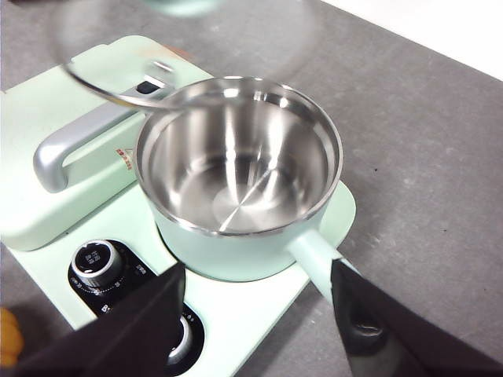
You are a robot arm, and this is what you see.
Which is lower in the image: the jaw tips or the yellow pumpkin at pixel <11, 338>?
The yellow pumpkin at pixel <11, 338>
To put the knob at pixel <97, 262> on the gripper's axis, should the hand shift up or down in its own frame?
down
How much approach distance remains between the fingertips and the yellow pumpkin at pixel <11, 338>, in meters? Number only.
0.117
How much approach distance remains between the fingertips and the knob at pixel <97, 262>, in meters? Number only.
0.134
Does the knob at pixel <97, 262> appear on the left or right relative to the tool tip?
left
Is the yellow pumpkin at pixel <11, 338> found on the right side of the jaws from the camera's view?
No
